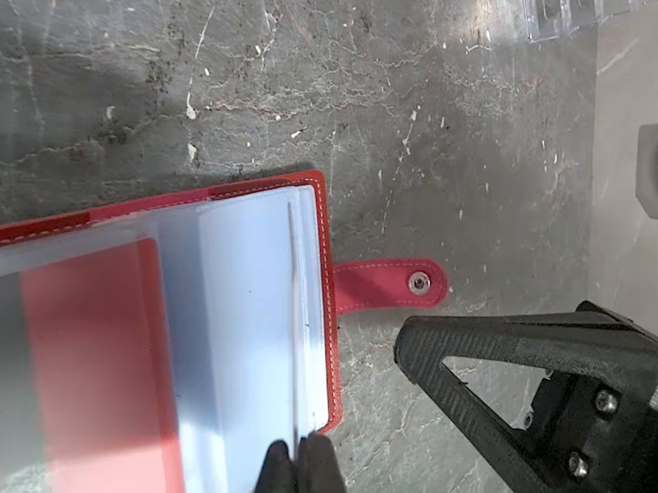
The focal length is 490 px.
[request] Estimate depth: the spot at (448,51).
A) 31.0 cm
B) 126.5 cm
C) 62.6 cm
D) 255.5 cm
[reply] A
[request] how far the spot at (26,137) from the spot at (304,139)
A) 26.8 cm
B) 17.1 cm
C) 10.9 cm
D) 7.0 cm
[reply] C
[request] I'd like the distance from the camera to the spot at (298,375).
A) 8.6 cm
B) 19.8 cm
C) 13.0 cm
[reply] B
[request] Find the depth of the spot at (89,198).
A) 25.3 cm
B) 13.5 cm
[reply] B
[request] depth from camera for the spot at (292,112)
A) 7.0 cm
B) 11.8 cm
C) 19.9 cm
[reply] C
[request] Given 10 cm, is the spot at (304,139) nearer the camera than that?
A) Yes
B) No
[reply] B
